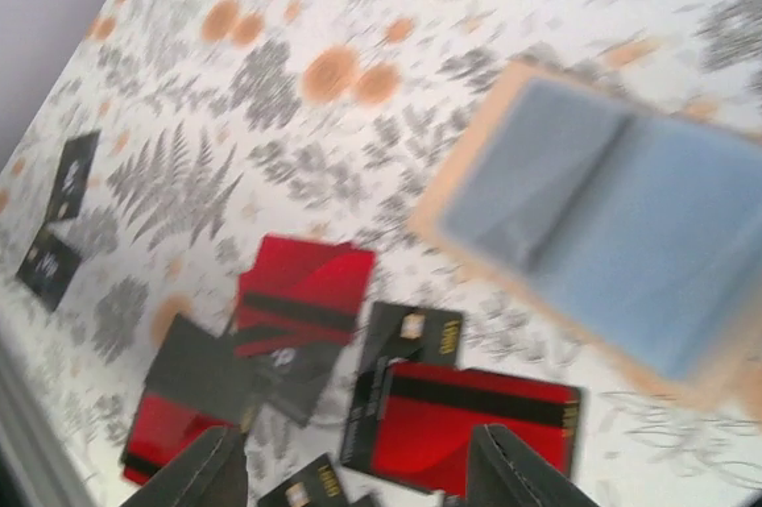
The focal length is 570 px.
For this image, determine the depth of the black rectangular VIP card at (x=305, y=503).
=> 28 centimetres
Give the along-axis distance from the fingertip plane to the red credit card at (x=444, y=400).
=> 14 centimetres
Is moving up or moving down in the wrist cam view what aims the gripper at the black rectangular VIP card at (x=305, y=503)?
=> Down
Lateral shift needed to align the end effector with the black rectangular VIP card at (x=305, y=503)?
=> Left by 3 centimetres
